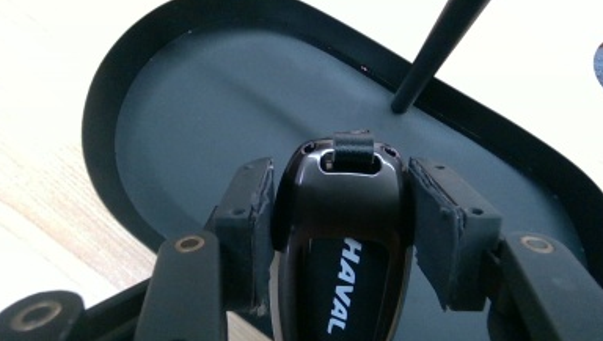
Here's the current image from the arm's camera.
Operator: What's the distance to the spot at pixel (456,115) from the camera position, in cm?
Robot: 19.4
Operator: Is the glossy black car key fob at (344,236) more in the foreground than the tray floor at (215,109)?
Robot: yes
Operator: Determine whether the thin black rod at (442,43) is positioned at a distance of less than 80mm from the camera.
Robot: no
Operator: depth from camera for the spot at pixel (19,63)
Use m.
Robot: 0.223
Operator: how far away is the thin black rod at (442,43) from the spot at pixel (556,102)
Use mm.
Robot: 127
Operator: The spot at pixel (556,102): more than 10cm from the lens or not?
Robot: yes
